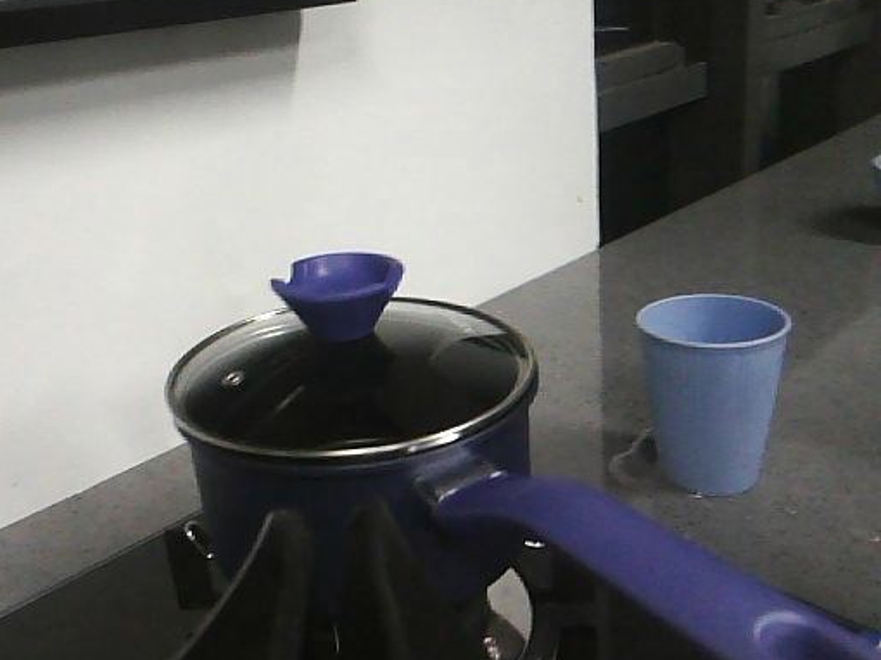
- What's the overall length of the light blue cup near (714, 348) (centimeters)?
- close to 12.6 cm
